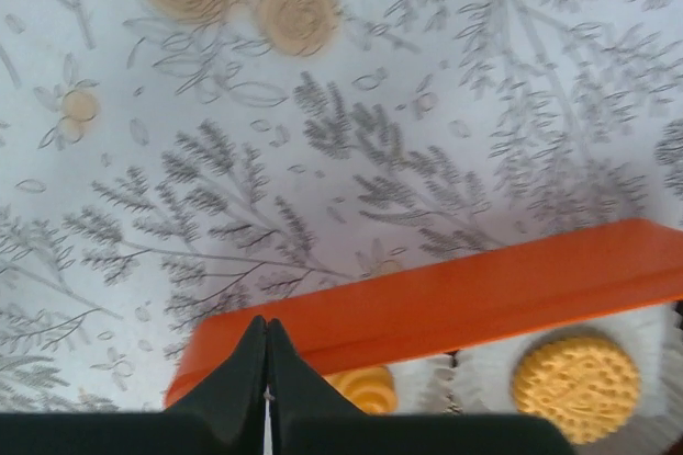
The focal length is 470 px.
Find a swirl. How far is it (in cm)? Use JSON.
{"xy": [288, 32], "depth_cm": 16.9}
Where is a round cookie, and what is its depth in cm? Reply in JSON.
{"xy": [575, 377], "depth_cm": 19.4}
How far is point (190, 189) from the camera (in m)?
0.188
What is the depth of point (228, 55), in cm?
17.2
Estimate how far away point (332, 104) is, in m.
0.176
